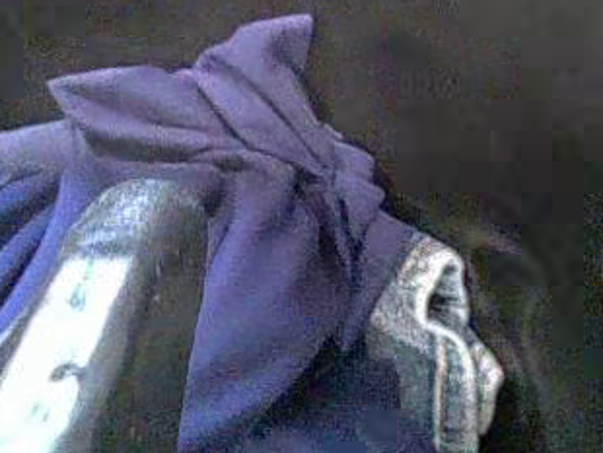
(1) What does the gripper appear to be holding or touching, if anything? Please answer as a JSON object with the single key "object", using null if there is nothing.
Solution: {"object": "purple fabric"}
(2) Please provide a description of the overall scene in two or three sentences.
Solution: A bunched piece of purple fabric, with folds that stand up at the top, occupies much of the view against a dark background. A dark, rounded finger with a bright, pale area along it extends from the lower left in front of the fabric. At the right, there is a grey, folded textile edge with a pale, thick seam.
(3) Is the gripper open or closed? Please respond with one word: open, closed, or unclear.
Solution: Unclear
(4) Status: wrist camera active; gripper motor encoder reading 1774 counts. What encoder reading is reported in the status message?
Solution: 1774 counts
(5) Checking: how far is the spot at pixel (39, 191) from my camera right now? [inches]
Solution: 8.5
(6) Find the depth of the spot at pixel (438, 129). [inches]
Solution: 9.4
